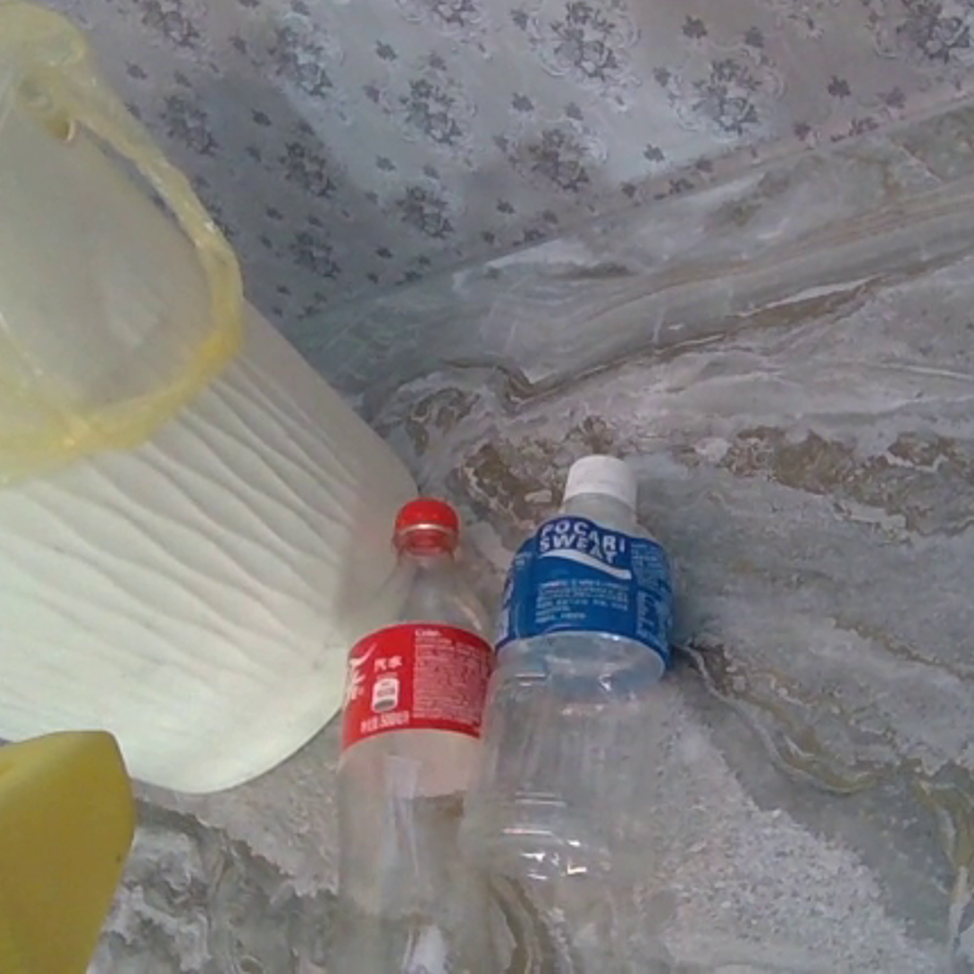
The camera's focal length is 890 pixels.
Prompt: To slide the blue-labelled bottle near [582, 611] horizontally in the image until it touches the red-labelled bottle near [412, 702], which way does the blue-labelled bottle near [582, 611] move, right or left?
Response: Left

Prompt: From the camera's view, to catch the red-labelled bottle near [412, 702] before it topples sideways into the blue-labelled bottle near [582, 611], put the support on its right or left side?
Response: Right

